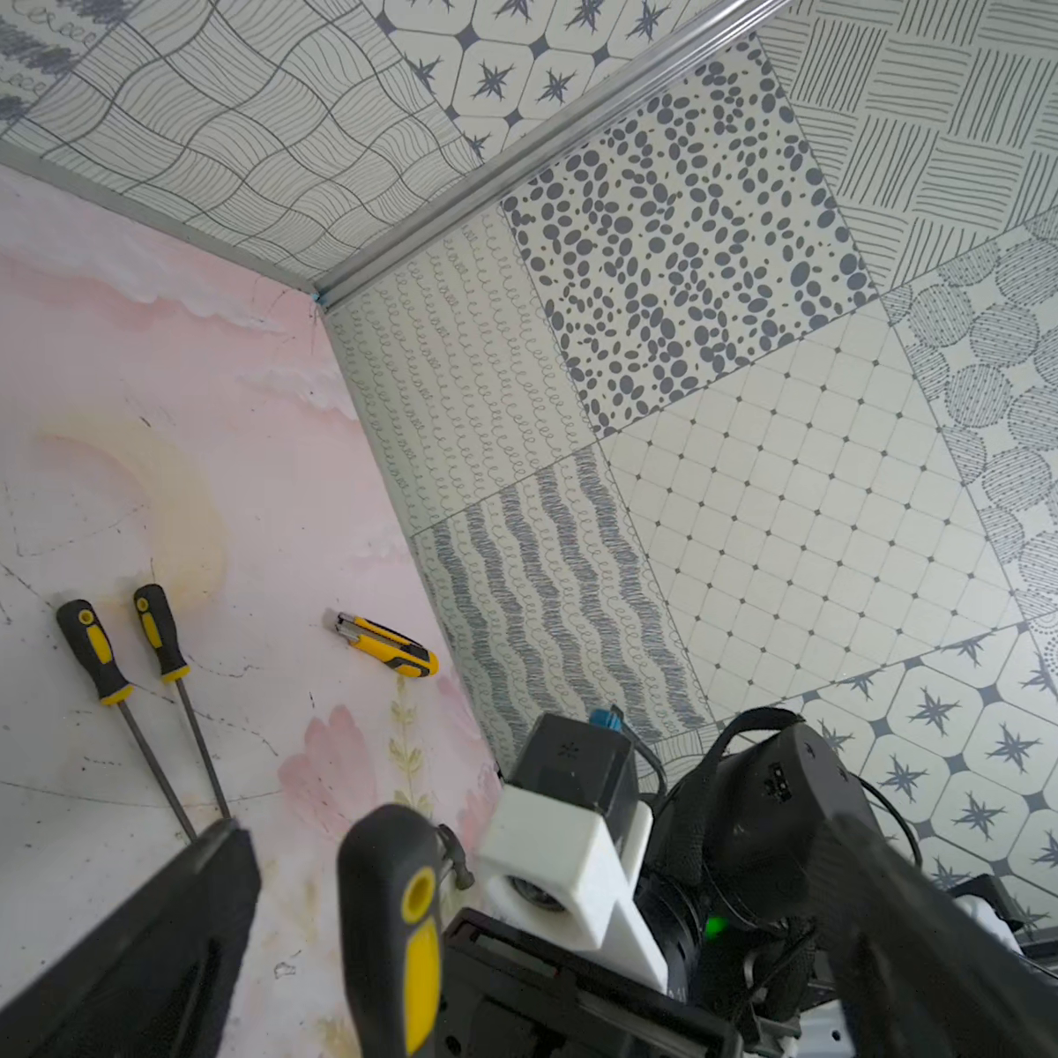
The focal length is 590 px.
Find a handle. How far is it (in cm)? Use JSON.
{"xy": [391, 850], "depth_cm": 9.9}
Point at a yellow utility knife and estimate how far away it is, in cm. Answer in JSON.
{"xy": [367, 637], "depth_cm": 58.4}
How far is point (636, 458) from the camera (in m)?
0.731
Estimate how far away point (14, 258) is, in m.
0.415
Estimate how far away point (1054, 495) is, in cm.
60.1
